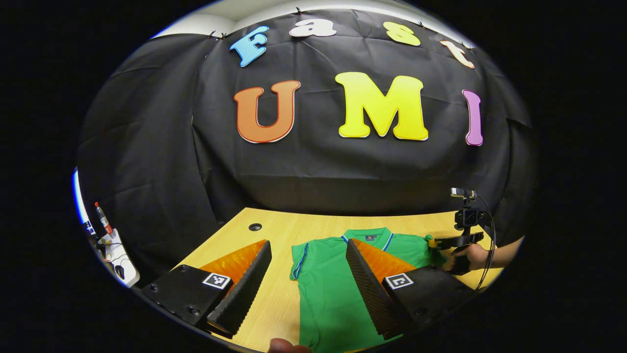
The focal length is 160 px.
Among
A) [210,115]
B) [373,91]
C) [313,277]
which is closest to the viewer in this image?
[313,277]

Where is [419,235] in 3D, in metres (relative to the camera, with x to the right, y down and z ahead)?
(0.357, 0.212, 0.406)

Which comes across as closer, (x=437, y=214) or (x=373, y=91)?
(x=373, y=91)

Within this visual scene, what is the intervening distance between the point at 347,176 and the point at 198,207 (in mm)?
723

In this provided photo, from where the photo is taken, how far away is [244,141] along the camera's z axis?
58.2cm

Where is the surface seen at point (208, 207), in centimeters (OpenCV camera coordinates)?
(-53.7, 16.3, 67.3)

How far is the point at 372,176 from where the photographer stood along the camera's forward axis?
0.520m

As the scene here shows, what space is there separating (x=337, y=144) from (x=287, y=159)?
0.189 m

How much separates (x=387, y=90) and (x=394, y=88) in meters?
0.030

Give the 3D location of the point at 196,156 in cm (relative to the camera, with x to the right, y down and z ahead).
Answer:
(-56.7, -12.9, 60.7)

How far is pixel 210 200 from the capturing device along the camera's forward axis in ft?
2.229

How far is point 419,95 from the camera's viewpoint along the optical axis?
1.292ft

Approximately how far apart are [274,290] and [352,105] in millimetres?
649

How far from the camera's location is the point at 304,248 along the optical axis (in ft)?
1.359

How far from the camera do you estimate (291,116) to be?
52.5cm

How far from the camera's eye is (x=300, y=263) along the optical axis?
338mm

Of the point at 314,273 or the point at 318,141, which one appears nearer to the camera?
the point at 314,273

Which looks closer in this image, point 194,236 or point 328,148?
point 328,148

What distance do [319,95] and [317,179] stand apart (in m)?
0.349

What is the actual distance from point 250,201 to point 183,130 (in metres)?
0.525

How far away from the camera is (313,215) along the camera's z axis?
0.595 meters

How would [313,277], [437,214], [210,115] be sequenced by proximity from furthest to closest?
[210,115] > [437,214] > [313,277]

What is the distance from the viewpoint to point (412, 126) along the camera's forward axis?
437 mm
